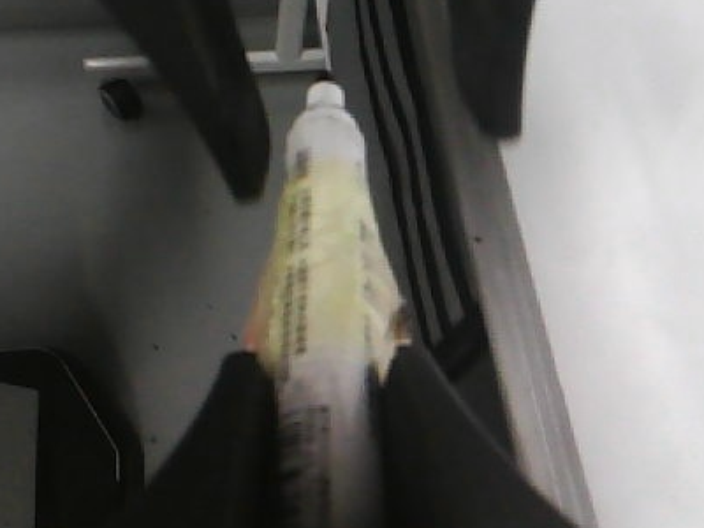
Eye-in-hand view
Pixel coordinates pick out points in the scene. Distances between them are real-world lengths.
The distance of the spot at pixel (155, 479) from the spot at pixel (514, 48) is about 3.1 in.
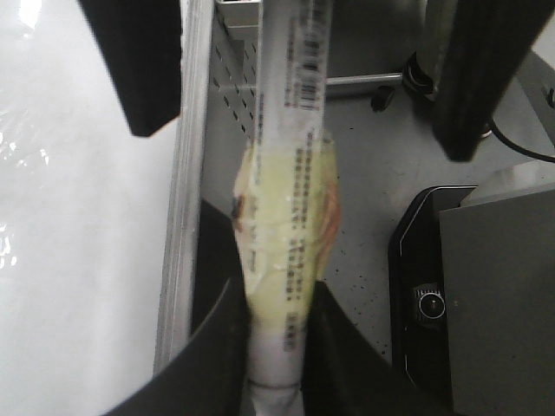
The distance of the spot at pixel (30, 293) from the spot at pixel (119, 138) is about 3.8 in.
